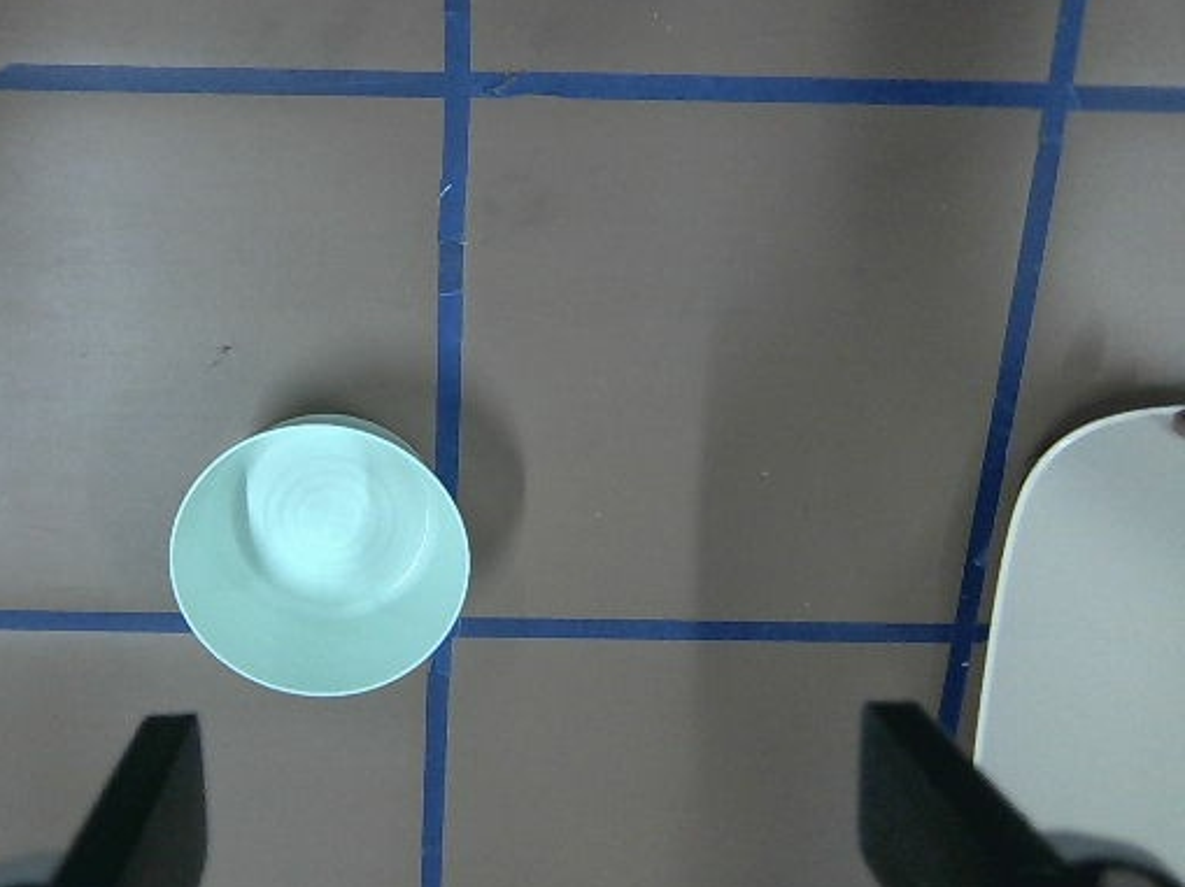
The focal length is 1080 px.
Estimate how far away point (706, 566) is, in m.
0.47
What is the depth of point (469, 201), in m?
0.43
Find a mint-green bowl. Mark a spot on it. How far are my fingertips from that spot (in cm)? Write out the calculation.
Where the fingertips would meet: at (524, 732), depth ≈ 16.0 cm
Mint-green bowl: at (320, 559), depth ≈ 47.2 cm
Ahead = object depth - fingertip depth = 47.2 - 16.0 = 31.2 cm
Right of the fingertips ≈ -6.6 cm
Down from the fingertips ≈ 3.7 cm
Distance = sqrt(ahead^2 + right^2 + down^2) = sqrt(31.2^2 + (-6.6)^2 + 3.7^2) = 32.1 cm
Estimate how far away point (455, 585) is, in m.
0.44
